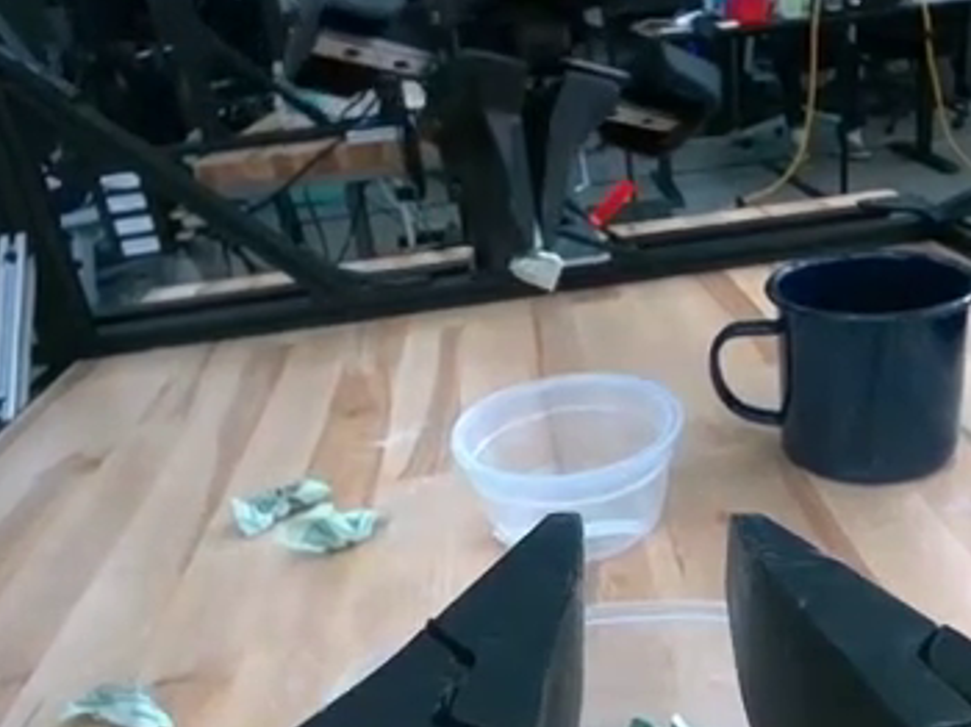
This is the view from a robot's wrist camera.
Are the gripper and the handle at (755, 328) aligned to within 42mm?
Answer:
No.
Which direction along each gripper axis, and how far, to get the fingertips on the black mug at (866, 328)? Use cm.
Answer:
Move 11.1cm to the right, 5.0cm down and 29.2cm forward.
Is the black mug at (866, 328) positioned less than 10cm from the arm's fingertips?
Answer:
No.
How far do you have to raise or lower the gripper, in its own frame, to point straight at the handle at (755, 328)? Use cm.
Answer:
For the arm to point straight at the handle at (755, 328), its up/down shift in the gripper's own frame is 6.4cm down.
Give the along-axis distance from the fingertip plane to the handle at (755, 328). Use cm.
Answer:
34.5cm along the approach axis.
